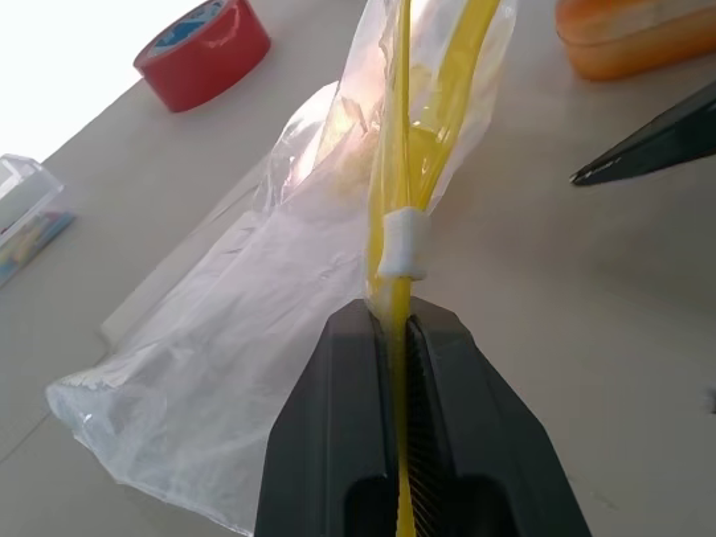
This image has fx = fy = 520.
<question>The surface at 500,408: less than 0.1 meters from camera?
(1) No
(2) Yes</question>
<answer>2</answer>
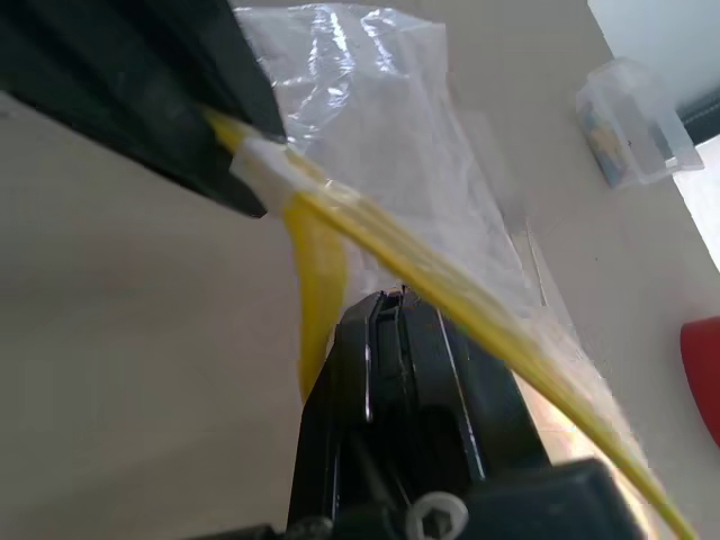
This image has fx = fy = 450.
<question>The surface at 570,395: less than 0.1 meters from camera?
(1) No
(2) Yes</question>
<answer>2</answer>
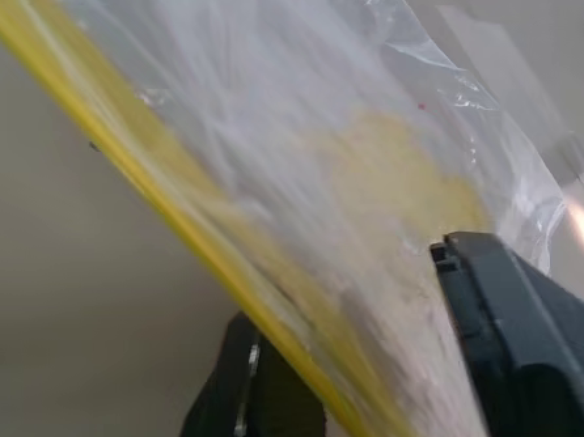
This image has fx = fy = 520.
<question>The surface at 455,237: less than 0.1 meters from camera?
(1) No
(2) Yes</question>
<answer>2</answer>
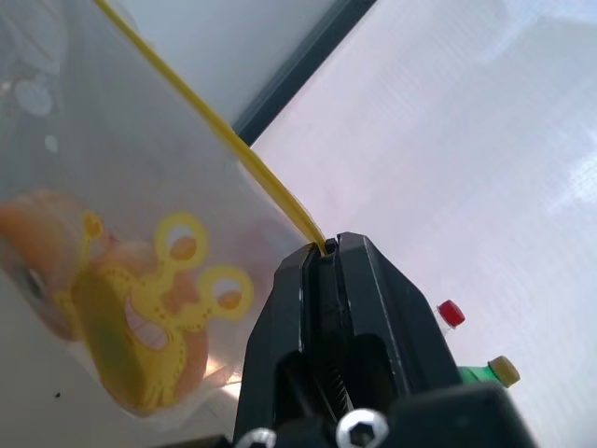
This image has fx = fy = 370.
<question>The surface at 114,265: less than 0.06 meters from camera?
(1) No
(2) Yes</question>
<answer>1</answer>
